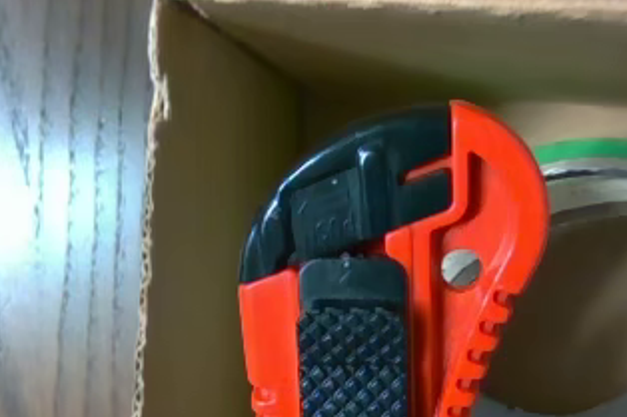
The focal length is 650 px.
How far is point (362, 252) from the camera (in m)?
0.08
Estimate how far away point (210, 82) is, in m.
0.12
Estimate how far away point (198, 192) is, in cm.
12.2
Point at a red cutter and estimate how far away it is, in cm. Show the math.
Pixel: (422, 186)
Endpoints: (243, 332), (475, 391)
Apparent size = √((475 - 243)² + (391 - 332)²) = 239 px
True size ≈ 3.1 cm
Distance = focal length × true size / apparent size = 650 × 3.1 / 239 = 8.4 cm
